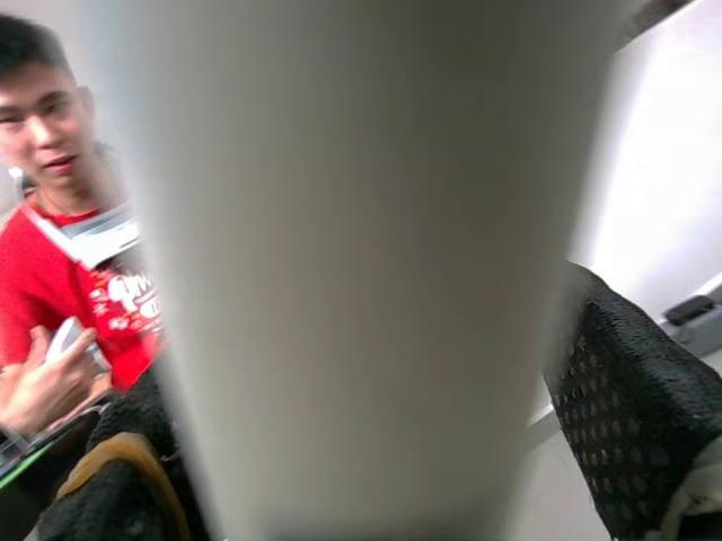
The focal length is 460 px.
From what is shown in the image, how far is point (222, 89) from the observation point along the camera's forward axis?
4.2 cm

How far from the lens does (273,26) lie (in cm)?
3.9

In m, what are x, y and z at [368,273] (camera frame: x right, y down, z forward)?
(0.001, 0.001, 0.046)

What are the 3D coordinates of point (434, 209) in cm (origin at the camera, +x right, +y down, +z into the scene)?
(0.7, -0.5, 4.4)

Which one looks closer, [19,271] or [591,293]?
[591,293]

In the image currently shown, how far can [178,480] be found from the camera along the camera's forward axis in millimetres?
63

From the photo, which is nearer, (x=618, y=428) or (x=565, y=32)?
(x=565, y=32)

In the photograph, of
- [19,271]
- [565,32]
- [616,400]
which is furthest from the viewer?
[19,271]

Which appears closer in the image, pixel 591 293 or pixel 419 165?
pixel 419 165

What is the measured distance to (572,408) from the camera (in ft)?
0.25

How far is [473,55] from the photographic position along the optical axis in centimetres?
3.9

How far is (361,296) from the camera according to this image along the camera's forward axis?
0.157 feet

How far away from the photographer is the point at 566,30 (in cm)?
4.1

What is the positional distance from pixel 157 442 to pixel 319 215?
0.04m

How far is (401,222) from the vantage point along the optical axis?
0.144 feet

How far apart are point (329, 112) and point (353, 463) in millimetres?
46

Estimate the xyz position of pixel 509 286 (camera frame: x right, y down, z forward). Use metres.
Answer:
(0.017, 0.003, 0.051)

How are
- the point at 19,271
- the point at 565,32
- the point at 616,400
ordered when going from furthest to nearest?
the point at 19,271 → the point at 616,400 → the point at 565,32

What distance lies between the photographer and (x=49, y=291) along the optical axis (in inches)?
32.39

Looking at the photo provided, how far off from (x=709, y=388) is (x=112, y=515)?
0.240 feet

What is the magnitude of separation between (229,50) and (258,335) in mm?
31

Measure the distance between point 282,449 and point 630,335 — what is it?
5.0cm

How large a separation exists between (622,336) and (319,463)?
4.5 cm
